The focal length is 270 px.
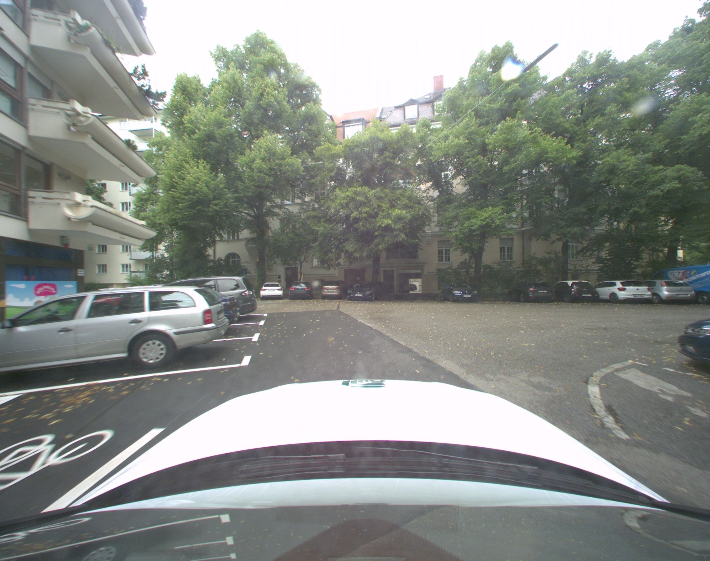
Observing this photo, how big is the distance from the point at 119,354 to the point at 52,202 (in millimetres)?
7223

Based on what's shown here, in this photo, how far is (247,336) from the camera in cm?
731

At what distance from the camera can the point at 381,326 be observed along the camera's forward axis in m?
8.27

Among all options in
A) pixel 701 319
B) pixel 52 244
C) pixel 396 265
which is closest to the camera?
pixel 701 319

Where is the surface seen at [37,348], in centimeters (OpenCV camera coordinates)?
(-521, 111, 429)

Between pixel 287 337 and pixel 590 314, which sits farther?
pixel 590 314

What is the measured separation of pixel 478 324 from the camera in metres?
8.39

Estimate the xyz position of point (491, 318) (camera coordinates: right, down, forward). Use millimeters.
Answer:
(4809, 1429, 9695)

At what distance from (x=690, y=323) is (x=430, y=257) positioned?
24305 mm

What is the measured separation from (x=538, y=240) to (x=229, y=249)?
34.7 metres

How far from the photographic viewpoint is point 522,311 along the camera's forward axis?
461 inches

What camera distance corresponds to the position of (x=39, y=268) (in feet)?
28.2

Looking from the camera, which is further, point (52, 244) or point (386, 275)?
point (386, 275)

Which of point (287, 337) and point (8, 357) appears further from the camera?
point (287, 337)

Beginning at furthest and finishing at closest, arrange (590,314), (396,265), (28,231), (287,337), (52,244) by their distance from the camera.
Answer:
1. (396,265)
2. (590,314)
3. (52,244)
4. (28,231)
5. (287,337)

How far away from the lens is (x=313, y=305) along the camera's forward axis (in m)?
15.3

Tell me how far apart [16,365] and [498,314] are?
1264 cm

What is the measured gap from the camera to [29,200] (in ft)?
26.3

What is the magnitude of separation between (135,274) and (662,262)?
176ft

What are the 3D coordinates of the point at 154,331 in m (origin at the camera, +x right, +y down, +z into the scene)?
(-3.86, 0.97, 4.99)

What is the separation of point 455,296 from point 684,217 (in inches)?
735

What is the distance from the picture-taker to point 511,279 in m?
22.3

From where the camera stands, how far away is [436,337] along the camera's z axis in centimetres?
670
